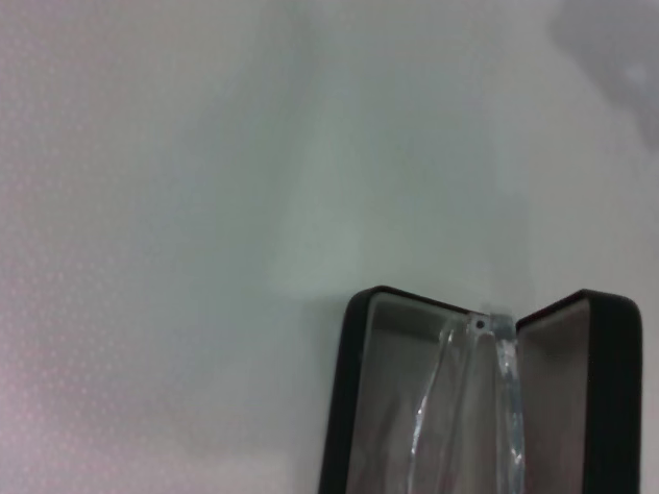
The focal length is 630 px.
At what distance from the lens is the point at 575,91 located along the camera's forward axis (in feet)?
0.990

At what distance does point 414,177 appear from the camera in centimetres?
24.8

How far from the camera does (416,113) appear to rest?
256 mm

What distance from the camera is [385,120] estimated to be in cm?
24.8

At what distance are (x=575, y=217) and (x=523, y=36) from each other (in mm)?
86

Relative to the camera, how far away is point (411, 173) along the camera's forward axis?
9.75 inches

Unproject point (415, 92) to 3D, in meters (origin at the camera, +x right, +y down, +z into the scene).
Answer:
(0.035, -0.063, 0.258)

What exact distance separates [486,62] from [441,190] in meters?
0.067

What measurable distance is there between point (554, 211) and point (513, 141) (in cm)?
3.6

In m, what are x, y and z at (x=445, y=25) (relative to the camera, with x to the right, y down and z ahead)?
(0.050, -0.094, 0.270)

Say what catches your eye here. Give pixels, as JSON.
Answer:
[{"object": "transparent clear glasses", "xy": [469, 403]}]

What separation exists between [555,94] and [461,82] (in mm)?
56

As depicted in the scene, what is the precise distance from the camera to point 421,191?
0.813 feet

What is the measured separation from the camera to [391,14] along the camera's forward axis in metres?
0.256

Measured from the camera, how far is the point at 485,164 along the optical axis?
0.265 meters
